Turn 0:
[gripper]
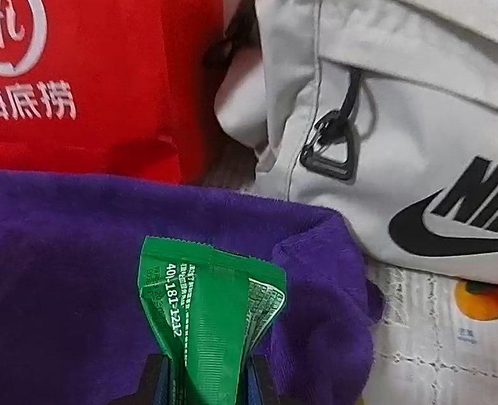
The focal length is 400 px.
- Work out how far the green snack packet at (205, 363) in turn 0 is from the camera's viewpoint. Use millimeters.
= 109
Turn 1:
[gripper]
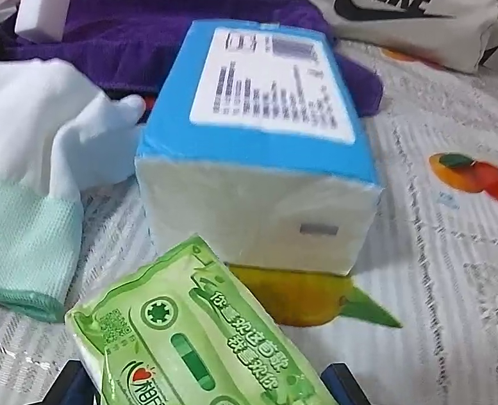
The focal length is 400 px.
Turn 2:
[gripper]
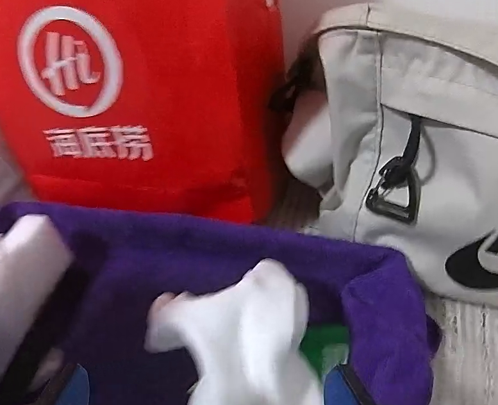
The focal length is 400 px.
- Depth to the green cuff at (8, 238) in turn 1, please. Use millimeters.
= 147
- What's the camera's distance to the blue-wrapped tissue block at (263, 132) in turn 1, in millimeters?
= 144
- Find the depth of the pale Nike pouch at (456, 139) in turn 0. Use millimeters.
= 191
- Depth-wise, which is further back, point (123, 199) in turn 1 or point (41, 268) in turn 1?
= point (123, 199) in turn 1
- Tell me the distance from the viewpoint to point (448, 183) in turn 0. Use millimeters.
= 201
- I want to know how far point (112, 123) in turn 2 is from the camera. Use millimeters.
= 261
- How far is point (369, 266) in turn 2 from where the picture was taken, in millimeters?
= 240
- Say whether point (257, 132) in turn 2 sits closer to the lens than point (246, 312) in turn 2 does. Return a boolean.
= false
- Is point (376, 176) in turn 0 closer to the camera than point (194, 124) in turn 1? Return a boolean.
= false
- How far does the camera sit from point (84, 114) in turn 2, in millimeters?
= 261
